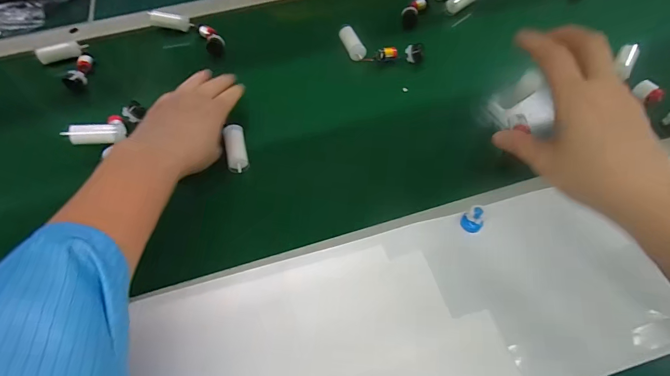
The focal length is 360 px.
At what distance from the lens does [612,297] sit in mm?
277

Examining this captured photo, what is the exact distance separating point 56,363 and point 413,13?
51.4cm

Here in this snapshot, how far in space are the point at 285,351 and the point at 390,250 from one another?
0.386 ft

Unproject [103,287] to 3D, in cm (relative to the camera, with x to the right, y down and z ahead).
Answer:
(-13.2, 5.7, 20.3)

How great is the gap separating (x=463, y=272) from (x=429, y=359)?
3.05 inches

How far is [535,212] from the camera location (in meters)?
0.31

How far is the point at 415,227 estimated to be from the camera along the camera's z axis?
0.32 meters

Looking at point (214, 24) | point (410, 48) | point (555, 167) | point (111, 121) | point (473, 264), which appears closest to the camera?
point (555, 167)

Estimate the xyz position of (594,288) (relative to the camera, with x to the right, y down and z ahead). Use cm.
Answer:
(20.6, 8.0, 28.3)

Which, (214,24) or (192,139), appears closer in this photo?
(192,139)

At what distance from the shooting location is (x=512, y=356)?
26.8 cm

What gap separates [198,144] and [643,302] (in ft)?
1.23

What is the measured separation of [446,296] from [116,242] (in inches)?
9.61

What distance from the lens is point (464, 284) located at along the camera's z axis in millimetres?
294

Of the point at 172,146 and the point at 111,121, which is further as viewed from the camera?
the point at 111,121

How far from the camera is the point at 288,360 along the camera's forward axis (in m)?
0.27

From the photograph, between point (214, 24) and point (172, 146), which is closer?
point (172, 146)

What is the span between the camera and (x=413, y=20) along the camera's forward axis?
48.7 centimetres

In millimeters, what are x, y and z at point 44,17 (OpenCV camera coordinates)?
(-430, -252, 527)

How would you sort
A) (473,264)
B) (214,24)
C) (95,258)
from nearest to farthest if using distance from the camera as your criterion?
(95,258), (473,264), (214,24)

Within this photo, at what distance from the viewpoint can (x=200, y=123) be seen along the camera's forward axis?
32.3cm

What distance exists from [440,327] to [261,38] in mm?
462

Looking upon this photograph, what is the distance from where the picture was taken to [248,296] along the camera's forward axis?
285 mm
